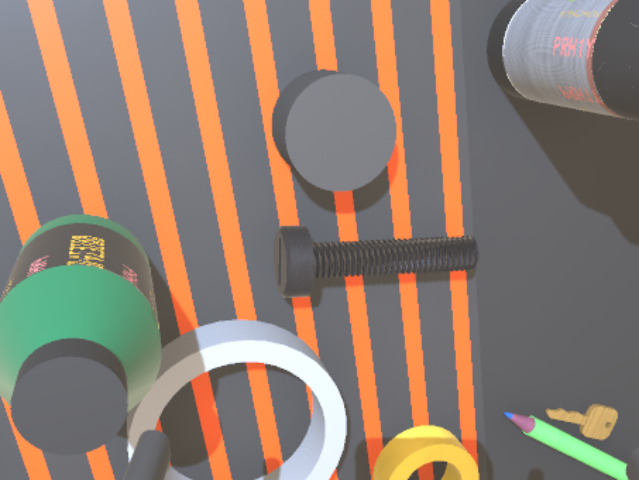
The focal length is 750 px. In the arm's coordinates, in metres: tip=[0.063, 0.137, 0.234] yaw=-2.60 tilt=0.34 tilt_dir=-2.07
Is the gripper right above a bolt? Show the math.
Bolt: pixel (363, 257)
Spot straight below the gripper: (264, 248)
Gap right in the picture ≈ 0.039 m
Gap up in the picture ≈ 0.000 m
Picture right, in the arm's axes = (cos(yaw), sin(yaw)) = (cos(-2.60), sin(-2.60)) = (-0.857, -0.516)
Picture up, in the arm's axes = (-sin(yaw), cos(yaw)) = (0.516, -0.857)
Move = gap right × picture right + gap up × picture up = 0.039 × (-0.857, -0.516) + 0.000 × (0.516, -0.857) = (-0.033, -0.020) m
Goal = tip + move = (0.063, 0.137) + (-0.033, -0.020) = (0.030, 0.117) m
Distance to move = √((-0.033)² + (-0.020)²) = 0.039 m
Lined up (within 0.02 m)? 0.039 ≥ 0.02, so no
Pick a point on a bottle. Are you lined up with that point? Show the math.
Bottle: pixel (75, 333)
Spot straight below the gripper: (264, 248)
Gap right in the picture ≈ -0.073 m
Gap up in the picture ≈ 0.007 m (measured parallel to the ground, though from here the point appears below the landing spot)
Picture right, in the arm's axes = (cos(yaw), sin(yaw)) = (cos(-2.60), sin(-2.60)) = (-0.857, -0.516)
Picture up, in the arm's axes = (-sin(yaw), cos(yaw)) = (0.516, -0.857)
Move = gap right × picture right + gap up × picture up = -0.073 × (-0.857, -0.516) + 0.007 × (0.516, -0.857) = (0.066, 0.032) m
Goal = tip + move = (0.063, 0.137) + (0.066, 0.032) = (0.129, 0.169) m
Distance to move = √(0.066² + 0.032²) = 0.073 m
Lined up (within 0.02 m)? 0.073 ≥ 0.02, so no
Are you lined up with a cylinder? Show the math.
Cylinder: pixel (335, 129)
Spot straight below the gripper: (264, 248)
Gap right in the picture ≈ 0.024 m
Gap up in the picture ≈ 0.055 m
Picture right, in the arm's axes = (cos(yaw), sin(yaw)) = (cos(-2.60), sin(-2.60)) = (-0.857, -0.516)
Picture up, in the arm's axes = (-sin(yaw), cos(yaw)) = (0.516, -0.857)
Move = gap right × picture right + gap up × picture up = 0.024 × (-0.857, -0.516) + 0.055 × (0.516, -0.857) = (0.008, -0.060) m
Goal = tip + move = (0.063, 0.137) + (0.008, -0.060) = (0.071, 0.077) m
Distance to move = √(0.008² + (-0.060)²) = 0.061 m
Lined up (within 0.02 m)? 0.061 ≥ 0.02, so no
